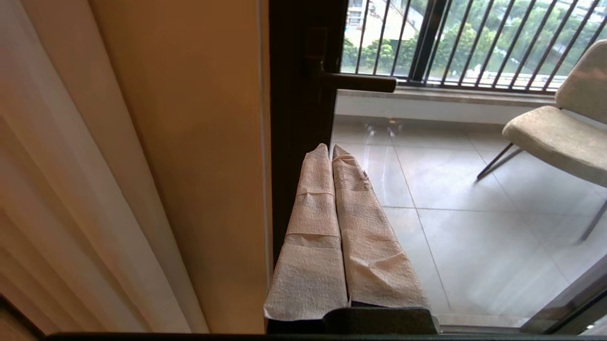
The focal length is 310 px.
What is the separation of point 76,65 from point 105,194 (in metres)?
0.16

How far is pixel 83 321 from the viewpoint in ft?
1.62

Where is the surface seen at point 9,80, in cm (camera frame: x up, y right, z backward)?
(8.6, -26.2, -26.7)

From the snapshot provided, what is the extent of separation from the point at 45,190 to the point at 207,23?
265mm

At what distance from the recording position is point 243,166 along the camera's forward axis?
479 millimetres

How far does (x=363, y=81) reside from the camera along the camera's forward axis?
43.8 cm

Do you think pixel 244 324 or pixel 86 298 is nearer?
pixel 86 298

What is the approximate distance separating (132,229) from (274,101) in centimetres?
29.1

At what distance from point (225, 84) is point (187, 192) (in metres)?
0.21

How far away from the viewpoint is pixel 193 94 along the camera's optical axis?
1.328 ft

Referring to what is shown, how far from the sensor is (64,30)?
0.30 m

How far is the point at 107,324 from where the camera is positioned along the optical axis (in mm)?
501

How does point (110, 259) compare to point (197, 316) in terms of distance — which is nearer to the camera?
point (110, 259)

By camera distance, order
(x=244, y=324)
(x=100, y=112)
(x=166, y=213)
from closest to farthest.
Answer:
(x=100, y=112), (x=166, y=213), (x=244, y=324)

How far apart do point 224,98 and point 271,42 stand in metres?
0.11

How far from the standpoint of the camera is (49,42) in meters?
0.29

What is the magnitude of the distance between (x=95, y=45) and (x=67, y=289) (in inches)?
13.30

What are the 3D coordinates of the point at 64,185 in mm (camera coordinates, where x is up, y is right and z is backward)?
(-9, -281, -355)

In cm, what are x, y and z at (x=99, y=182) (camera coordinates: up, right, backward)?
(-0.5, -25.9, -38.3)

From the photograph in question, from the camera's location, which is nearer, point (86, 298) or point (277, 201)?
point (86, 298)

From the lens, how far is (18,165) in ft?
1.02

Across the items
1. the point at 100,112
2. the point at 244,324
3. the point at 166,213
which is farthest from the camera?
the point at 244,324

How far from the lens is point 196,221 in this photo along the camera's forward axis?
1.835 ft
